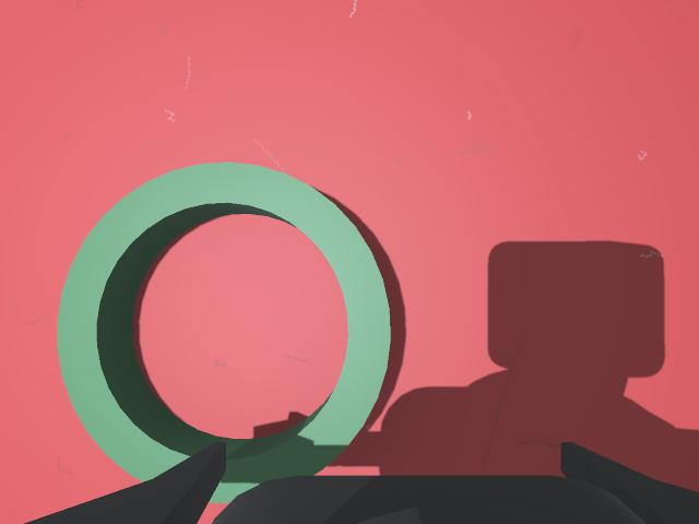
Pixel x=500, y=200 lies at roughly 0.187 m from the camera.
The straight-line distance between pixel x=111, y=253 and pixel x=500, y=200 is 0.125 m.
The camera sees pixel x=224, y=211 at a depth of 0.184 m.
Between pixel x=111, y=253 and pixel x=101, y=175, the object deeper in the scene is pixel x=101, y=175.
distance from pixel x=542, y=173 to pixel x=480, y=370 is roughly 0.068 m
From where the picture was taken, pixel x=542, y=173 is about 0.186 m away.
